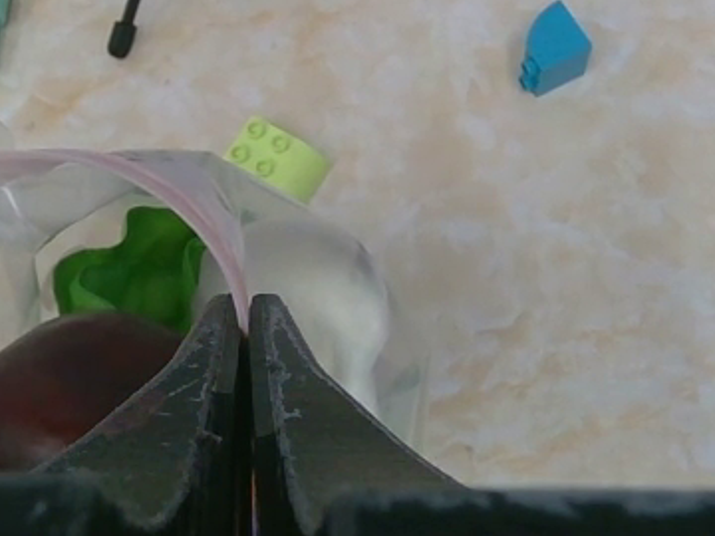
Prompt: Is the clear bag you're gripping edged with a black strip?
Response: No, the strip is pink.

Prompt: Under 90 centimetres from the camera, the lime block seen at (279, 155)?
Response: yes

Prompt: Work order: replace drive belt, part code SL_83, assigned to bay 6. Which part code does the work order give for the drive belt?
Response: The part code for the drive belt is SL_83.

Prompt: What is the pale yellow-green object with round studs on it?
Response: It looks like a toy building block.

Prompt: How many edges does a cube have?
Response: Twelve edges

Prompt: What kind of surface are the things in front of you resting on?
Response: A beige, marble-patterned surface

